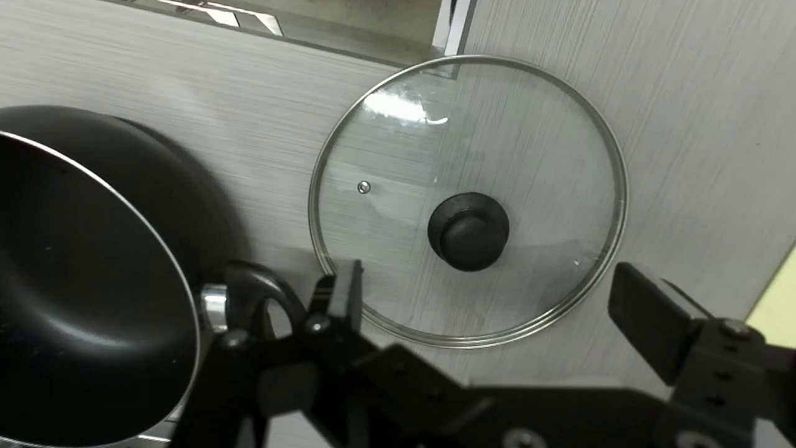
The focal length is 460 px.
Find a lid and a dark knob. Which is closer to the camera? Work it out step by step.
Lid: at (468, 188), depth ≈ 36.4 cm
Dark knob: at (468, 221), depth ≈ 33.1 cm
Compare the depths: 33.1 < 36.4
Closer to the camera: dark knob
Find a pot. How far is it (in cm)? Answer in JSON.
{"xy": [122, 235], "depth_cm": 39.0}
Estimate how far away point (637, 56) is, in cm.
32.3
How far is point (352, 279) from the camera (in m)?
0.140
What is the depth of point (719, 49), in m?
0.320
